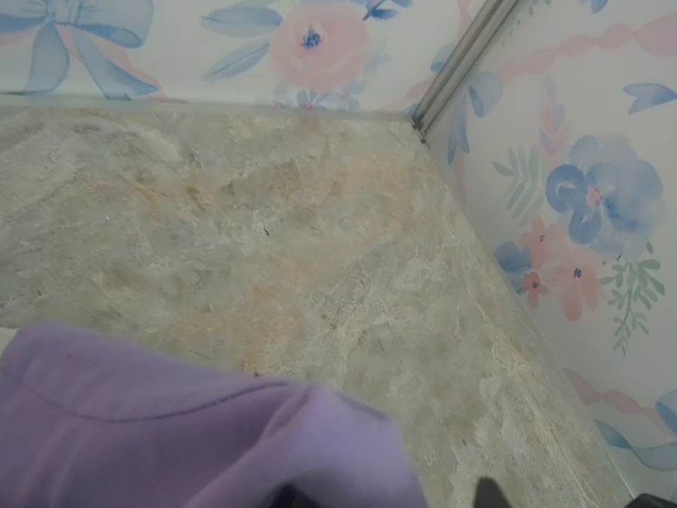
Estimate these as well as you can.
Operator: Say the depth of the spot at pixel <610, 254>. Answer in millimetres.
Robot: 573
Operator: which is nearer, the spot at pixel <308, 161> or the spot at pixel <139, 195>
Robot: spot at pixel <139, 195>
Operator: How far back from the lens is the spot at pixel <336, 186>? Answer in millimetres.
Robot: 581
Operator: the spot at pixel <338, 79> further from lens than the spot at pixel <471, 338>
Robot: Yep
